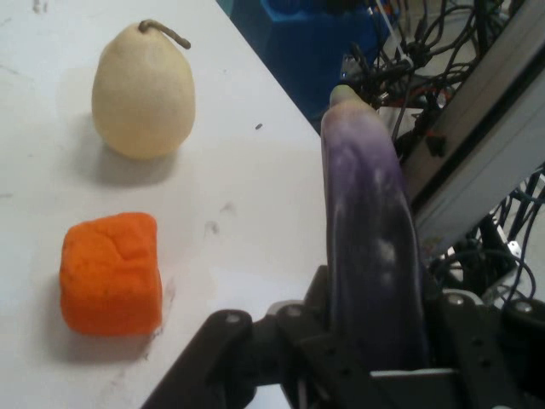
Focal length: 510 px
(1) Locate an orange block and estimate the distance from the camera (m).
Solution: column 110, row 272, 0.25 m
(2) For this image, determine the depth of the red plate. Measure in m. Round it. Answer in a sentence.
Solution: I don't see the red plate anywhere in the frame.
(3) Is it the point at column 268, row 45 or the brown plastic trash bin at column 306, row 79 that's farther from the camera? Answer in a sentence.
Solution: I don't see the brown plastic trash bin anywhere in the frame.
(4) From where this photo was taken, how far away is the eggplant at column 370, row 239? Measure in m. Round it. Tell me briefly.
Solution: Looks like 0.16 m.
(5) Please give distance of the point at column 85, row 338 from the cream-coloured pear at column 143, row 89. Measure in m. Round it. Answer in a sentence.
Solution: I get 0.14 m.
